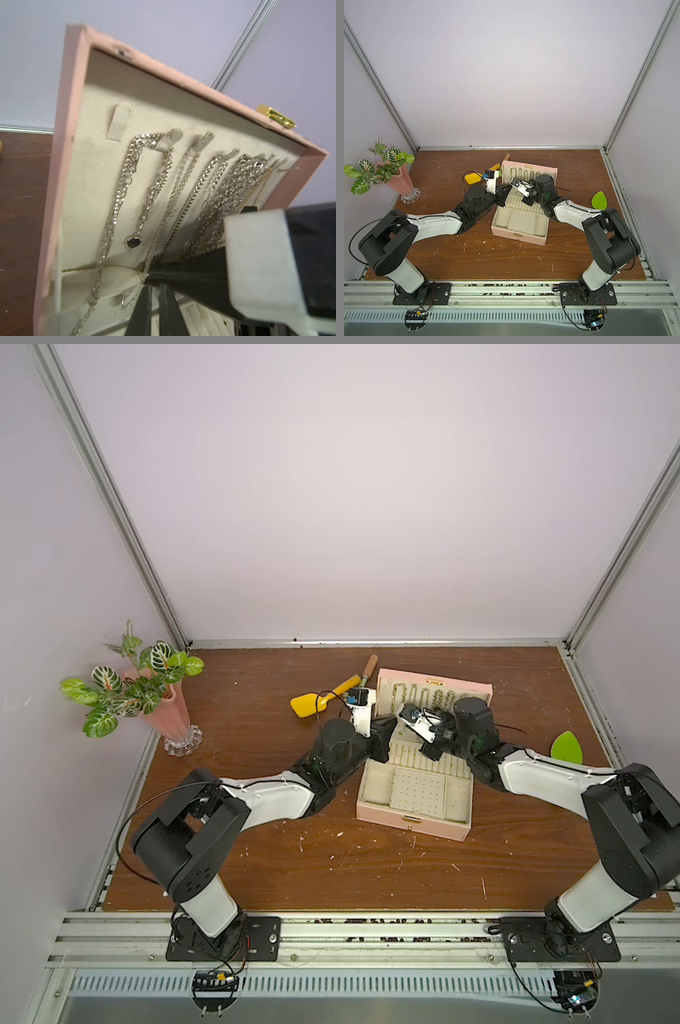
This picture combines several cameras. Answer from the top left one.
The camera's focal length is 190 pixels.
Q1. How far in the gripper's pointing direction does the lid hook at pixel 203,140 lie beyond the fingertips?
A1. About 4.2 cm

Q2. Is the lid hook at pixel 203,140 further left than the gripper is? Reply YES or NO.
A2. NO

